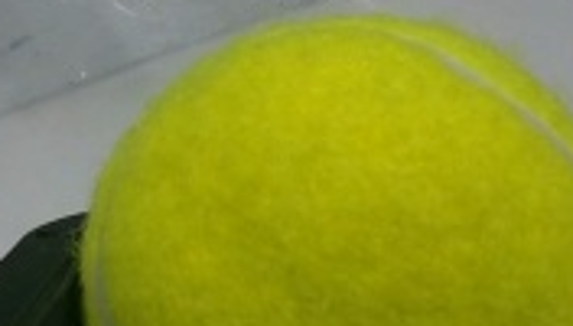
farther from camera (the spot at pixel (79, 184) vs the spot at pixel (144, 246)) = the spot at pixel (79, 184)
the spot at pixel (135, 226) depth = 7.0 centimetres
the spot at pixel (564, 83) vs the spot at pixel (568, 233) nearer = the spot at pixel (568, 233)
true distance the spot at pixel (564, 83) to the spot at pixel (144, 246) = 30.0 centimetres
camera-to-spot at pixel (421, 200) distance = 6.4 centimetres
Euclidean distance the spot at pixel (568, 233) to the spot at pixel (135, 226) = 4.2 centimetres
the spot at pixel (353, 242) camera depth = 6.3 centimetres
